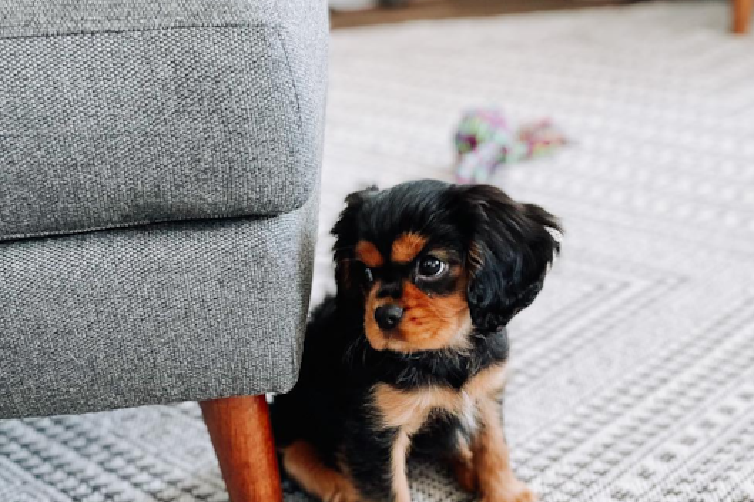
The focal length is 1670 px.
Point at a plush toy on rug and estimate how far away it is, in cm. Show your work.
Position in the image: (499, 143)
Edges: (456, 151), (560, 133)
Apparent size = √((560 − 456)² + (151 − 133)²) = 106 px
True size ≈ 10.9 cm
Distance = focal length × true size ÷ apparent size = 1670 × 10.9 ÷ 106 = 171.7 cm
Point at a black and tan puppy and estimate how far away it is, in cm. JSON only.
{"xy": [414, 364], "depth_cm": 113.3}
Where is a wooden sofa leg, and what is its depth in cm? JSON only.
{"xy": [251, 475], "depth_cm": 114.4}
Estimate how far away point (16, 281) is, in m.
1.070
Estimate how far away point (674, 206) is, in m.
1.634
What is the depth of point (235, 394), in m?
1.110
